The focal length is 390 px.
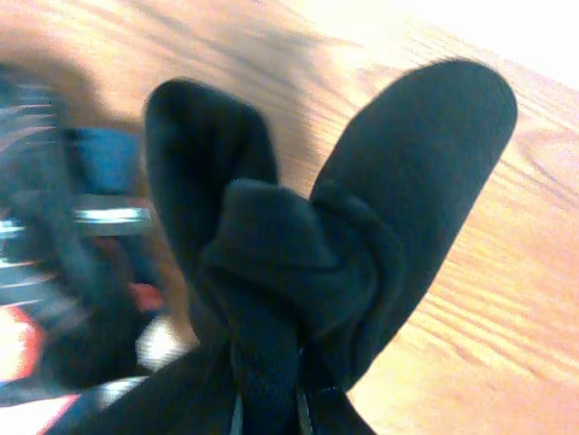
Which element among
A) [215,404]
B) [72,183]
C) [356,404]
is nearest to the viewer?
[215,404]

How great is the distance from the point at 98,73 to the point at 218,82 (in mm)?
106

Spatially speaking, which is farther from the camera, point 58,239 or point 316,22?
point 316,22

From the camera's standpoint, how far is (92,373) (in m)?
0.216

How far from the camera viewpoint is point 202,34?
0.368 metres

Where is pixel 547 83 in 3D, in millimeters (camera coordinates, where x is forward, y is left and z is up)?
(487, -312, 162)

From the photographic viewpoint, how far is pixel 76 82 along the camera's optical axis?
0.327 metres

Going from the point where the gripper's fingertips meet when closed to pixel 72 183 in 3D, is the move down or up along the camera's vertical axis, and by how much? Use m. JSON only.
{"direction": "up", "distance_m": 0.056}

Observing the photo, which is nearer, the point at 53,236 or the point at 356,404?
the point at 53,236

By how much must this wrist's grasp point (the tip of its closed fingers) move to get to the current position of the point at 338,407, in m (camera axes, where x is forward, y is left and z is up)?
(-0.035, -0.013, 0.005)

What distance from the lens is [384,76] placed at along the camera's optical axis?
420mm

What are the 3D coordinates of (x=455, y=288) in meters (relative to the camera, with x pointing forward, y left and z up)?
(0.402, -0.167, -0.071)

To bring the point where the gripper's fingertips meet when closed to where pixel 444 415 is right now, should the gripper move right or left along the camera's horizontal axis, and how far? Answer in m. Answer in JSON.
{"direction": "right", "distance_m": 0.152}

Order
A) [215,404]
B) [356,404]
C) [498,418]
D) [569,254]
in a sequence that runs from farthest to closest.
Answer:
1. [569,254]
2. [498,418]
3. [356,404]
4. [215,404]

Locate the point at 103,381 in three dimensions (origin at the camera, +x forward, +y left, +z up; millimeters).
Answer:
(217, 106, -93)

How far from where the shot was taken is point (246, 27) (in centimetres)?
38.2

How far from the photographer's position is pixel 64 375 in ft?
0.693

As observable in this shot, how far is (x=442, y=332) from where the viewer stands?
0.389 metres

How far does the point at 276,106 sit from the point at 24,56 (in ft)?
0.727

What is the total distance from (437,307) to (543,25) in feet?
1.038

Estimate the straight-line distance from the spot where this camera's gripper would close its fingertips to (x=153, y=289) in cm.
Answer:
20.1

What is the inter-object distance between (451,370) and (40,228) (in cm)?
37.3

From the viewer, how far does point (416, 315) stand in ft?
1.259

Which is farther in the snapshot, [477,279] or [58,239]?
[477,279]

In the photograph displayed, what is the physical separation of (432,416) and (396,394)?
43 mm

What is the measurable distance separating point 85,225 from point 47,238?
0.023m

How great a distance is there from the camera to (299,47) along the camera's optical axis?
0.395 m
